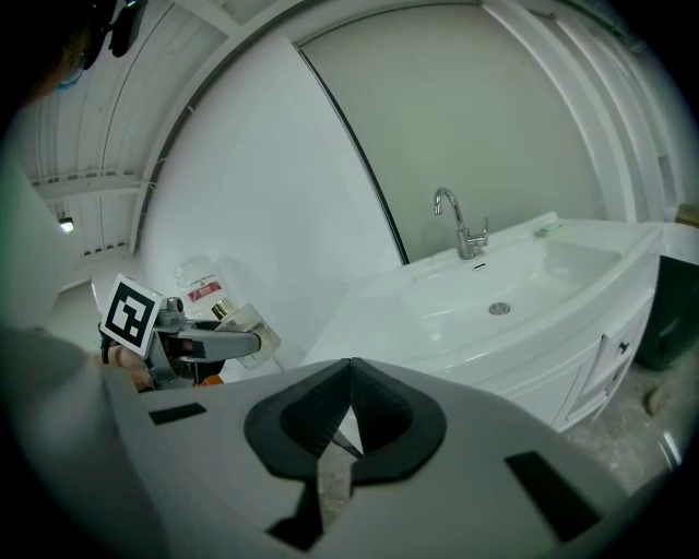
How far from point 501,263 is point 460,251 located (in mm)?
157

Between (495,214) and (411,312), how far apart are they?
64.8 centimetres

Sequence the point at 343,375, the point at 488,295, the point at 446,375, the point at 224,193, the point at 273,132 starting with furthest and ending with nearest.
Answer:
the point at 224,193, the point at 273,132, the point at 488,295, the point at 446,375, the point at 343,375

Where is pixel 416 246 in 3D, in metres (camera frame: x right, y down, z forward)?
(0.317, -0.152, 0.754)

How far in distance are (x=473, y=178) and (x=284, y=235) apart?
0.949m

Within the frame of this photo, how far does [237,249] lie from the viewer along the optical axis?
89.9 centimetres

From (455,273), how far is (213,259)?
1.454 metres

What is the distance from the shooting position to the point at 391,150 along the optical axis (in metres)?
0.652

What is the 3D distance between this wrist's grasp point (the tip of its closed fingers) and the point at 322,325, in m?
0.794

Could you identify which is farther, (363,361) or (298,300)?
(298,300)

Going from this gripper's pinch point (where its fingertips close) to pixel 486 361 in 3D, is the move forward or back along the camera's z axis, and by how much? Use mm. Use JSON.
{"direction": "forward", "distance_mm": 59}

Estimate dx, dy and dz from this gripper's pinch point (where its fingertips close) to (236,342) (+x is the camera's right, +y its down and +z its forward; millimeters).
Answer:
(-123, 20, 52)

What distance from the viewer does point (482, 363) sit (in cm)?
16.8

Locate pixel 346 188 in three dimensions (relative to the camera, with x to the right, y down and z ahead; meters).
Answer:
(-0.016, -0.370, 0.632)

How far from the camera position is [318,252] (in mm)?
749

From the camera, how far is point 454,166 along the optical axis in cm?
60.1

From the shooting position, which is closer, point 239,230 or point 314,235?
point 314,235

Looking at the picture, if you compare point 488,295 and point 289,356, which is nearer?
point 488,295

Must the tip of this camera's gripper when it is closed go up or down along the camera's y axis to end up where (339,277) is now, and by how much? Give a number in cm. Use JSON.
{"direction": "up", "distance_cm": 5.2}

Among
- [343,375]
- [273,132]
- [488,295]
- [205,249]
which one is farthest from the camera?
[205,249]

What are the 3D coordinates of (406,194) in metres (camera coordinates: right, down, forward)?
(0.262, -0.386, 0.700)

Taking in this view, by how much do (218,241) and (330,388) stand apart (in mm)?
1268

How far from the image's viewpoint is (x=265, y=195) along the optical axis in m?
0.745

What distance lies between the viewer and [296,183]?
26.93 inches

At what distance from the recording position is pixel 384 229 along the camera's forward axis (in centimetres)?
63.8

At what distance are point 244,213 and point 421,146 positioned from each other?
3.233 ft

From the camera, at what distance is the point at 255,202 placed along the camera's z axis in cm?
77.3
